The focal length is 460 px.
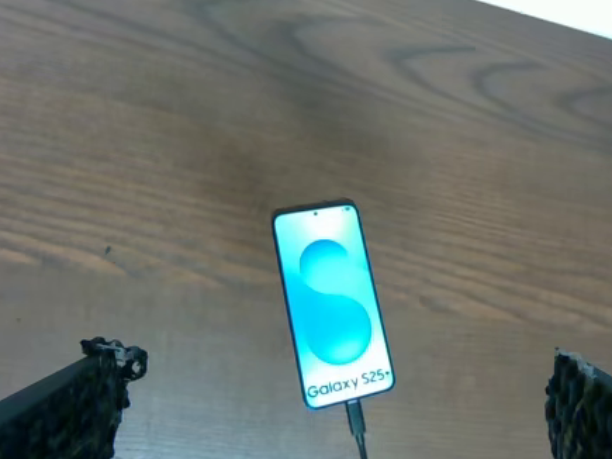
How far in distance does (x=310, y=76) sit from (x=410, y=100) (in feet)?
0.334

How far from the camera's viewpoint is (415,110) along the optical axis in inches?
17.54

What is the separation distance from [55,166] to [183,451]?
0.239 m

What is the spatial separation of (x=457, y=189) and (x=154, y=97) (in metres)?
0.289

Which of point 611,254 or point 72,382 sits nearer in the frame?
point 72,382

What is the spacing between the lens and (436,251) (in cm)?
41.2

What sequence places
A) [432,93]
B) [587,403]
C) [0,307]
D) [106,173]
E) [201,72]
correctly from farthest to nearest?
[432,93] > [201,72] > [106,173] > [0,307] > [587,403]

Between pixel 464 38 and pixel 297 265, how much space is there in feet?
1.030

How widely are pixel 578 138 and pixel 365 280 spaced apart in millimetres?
300

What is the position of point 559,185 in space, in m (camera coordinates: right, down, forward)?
(0.264, -0.046, 0.454)

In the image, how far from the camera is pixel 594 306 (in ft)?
1.396

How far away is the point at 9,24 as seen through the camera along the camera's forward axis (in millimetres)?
399

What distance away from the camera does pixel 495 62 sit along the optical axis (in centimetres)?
47.9

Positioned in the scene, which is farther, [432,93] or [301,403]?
[432,93]

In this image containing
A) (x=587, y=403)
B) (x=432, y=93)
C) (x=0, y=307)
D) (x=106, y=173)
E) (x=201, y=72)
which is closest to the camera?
(x=587, y=403)

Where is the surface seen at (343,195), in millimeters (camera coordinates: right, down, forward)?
(35, -31, 410)

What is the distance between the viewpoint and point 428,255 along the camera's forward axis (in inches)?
16.12

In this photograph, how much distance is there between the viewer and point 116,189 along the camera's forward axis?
1.242 ft

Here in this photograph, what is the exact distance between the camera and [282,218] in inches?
15.24

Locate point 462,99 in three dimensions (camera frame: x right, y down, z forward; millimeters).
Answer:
(162, -135, 459)

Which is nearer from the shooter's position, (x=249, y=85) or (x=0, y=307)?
(x=0, y=307)

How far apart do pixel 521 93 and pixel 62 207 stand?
45.4 centimetres

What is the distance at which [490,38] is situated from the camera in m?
0.487
